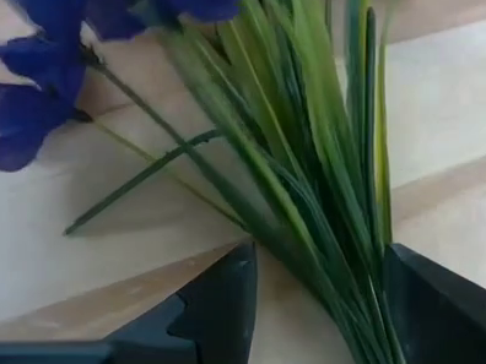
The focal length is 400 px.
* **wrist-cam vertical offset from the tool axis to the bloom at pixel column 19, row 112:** 0.041 metres up
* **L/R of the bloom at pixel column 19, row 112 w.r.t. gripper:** left
